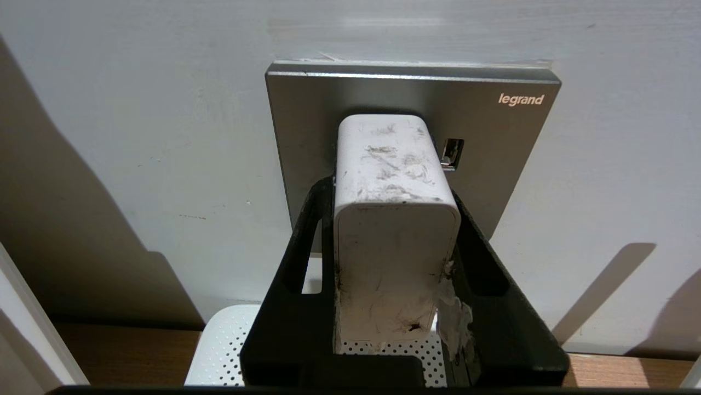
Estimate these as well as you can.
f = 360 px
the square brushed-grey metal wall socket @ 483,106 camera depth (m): 0.112
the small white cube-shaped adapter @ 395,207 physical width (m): 0.032
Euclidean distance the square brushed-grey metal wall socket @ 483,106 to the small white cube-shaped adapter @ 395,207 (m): 0.049
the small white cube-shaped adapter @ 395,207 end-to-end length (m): 0.075
